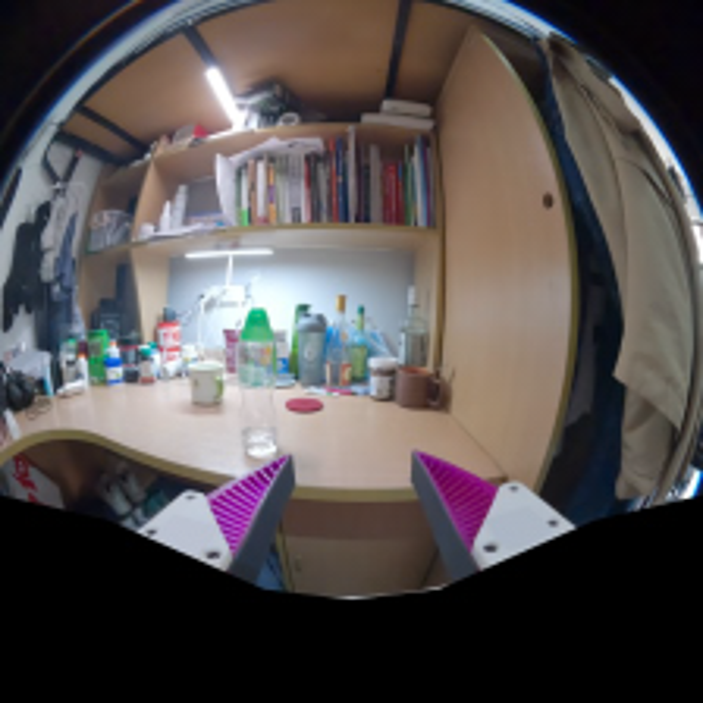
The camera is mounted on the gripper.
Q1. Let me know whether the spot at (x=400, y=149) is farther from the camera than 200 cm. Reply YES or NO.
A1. NO

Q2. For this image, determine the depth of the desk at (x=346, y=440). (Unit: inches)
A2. 18.9

